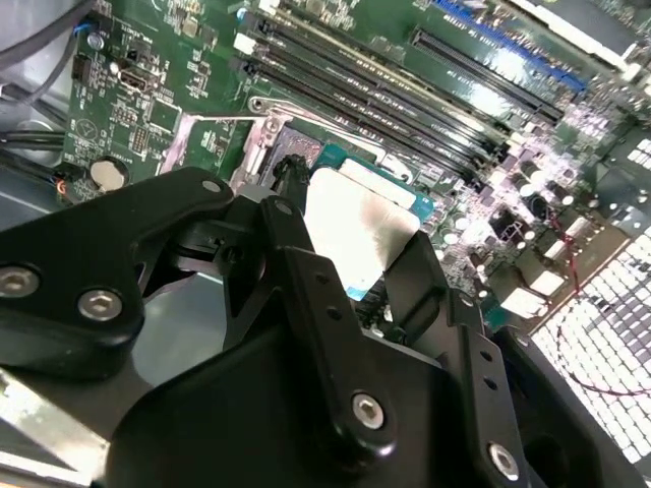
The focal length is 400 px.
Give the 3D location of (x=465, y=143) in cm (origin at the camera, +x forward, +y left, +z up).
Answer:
(22.6, -7.9, 5.5)

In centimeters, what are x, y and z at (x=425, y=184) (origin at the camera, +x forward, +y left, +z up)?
(24.3, -6.1, 3.4)

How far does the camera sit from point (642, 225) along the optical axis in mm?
214

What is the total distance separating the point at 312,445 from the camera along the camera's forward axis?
62mm

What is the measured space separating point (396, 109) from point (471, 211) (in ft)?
0.270

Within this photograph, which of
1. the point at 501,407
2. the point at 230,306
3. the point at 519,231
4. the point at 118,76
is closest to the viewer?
the point at 501,407

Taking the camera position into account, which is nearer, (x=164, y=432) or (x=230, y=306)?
(x=164, y=432)

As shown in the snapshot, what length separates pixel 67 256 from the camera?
0.220ft

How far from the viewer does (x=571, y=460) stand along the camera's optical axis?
88mm

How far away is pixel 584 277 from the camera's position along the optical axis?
0.233 m

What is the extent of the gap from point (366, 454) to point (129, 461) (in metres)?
0.032

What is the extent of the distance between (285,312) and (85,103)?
0.212 m

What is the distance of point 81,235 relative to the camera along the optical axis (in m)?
0.072

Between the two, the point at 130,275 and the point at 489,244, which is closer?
the point at 130,275

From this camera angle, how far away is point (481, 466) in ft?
0.212

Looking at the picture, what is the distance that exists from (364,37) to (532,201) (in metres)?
0.138

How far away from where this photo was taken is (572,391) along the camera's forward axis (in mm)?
102

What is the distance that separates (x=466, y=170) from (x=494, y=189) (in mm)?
24

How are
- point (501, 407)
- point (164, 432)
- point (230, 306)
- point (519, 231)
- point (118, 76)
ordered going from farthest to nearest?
point (519, 231)
point (118, 76)
point (230, 306)
point (501, 407)
point (164, 432)

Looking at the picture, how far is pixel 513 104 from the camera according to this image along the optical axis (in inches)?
8.40

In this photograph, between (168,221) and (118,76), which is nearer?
(168,221)

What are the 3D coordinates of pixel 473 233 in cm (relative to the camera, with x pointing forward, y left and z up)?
(26.0, -9.6, 0.5)

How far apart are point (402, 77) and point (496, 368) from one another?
165mm
